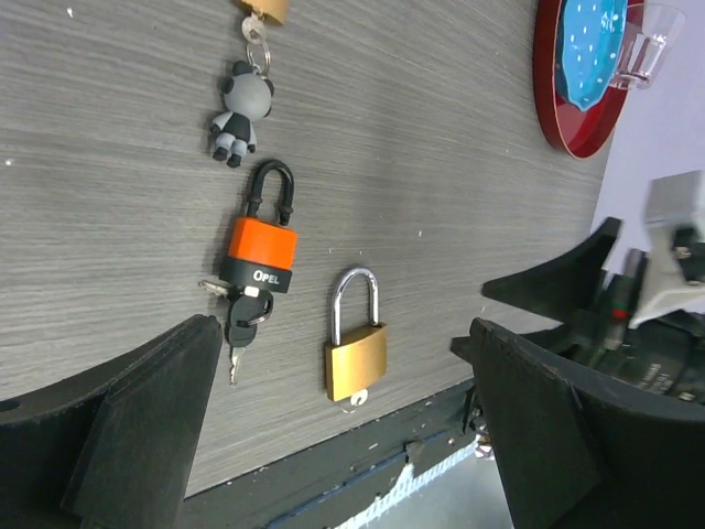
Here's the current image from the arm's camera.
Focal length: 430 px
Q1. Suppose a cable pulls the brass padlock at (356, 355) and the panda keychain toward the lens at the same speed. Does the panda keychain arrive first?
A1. yes

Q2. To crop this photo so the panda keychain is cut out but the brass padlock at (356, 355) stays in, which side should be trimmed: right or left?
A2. left

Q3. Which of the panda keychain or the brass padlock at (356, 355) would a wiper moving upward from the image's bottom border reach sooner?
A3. the brass padlock

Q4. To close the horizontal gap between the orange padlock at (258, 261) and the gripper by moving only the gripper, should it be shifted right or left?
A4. left

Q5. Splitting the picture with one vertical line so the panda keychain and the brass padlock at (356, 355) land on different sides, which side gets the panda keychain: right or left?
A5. left

